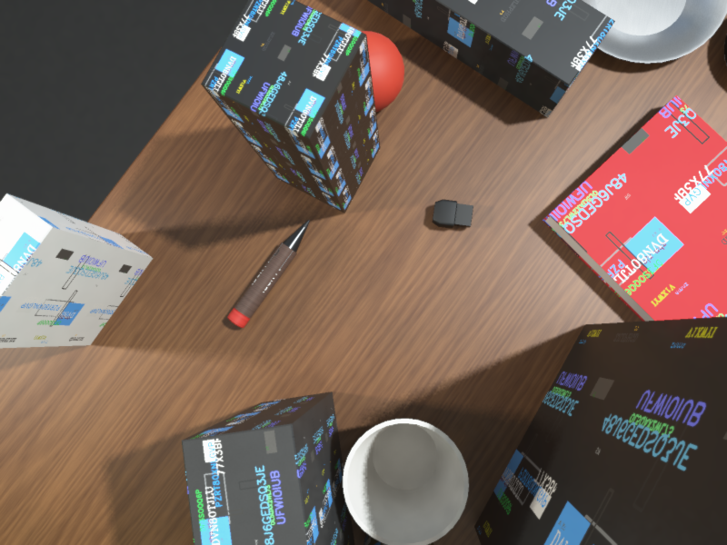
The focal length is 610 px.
Depth reading at the cup located at (405,482), in centimeters? Roughly is fine.
Roughly 51 cm.
Pick the farther one: the marker located at (266,278) or the box located at (59,276).
The marker.
Not the pixel distance, the real one: how far is the box located at (59,276) from the cup located at (405,482), in centimeters? Roughly is fine.
Roughly 31 cm.
